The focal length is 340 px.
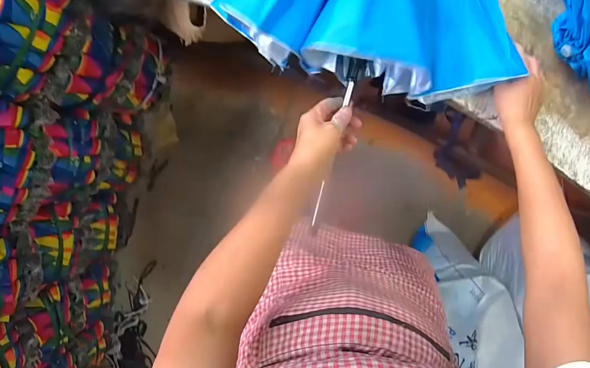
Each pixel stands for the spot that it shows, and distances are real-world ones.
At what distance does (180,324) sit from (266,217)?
142mm

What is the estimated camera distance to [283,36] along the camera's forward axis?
1.257 ft

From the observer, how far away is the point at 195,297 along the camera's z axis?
313 millimetres

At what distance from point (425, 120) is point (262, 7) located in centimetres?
93.6

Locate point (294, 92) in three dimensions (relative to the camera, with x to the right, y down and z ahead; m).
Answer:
(-0.007, -0.325, 1.180)

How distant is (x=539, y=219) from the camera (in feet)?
0.982

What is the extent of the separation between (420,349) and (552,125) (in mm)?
410

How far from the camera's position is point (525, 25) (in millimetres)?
415

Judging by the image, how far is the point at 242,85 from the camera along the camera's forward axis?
1.155 meters

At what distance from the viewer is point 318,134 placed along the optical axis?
0.399 meters

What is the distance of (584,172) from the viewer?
16.76 inches

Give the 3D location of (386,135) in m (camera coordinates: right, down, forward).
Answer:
(0.324, -0.175, 1.173)

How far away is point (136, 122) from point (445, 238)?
123.6 centimetres

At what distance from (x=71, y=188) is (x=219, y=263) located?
0.755 m

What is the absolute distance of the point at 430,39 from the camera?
0.396 metres

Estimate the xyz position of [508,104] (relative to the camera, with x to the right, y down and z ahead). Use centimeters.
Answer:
(27.1, -10.8, 36.4)

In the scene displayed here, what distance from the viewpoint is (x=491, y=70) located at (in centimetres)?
35.7
